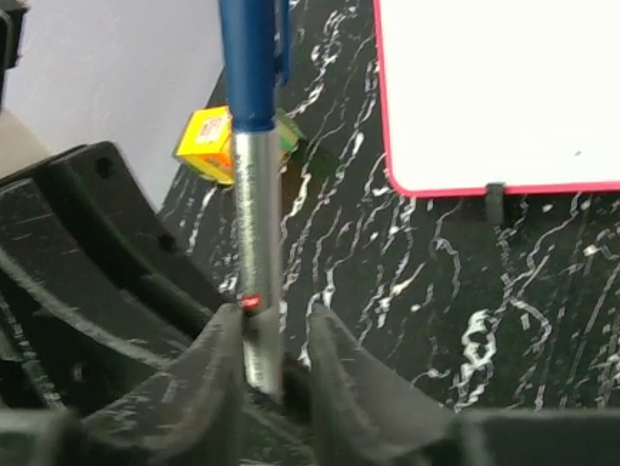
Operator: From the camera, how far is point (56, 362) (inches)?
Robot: 6.5
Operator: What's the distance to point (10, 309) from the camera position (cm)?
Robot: 15.5
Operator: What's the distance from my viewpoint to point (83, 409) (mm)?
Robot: 172
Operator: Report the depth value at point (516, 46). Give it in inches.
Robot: 15.9
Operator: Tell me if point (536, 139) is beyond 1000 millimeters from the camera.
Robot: No.
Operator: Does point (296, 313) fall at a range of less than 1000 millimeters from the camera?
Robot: Yes.
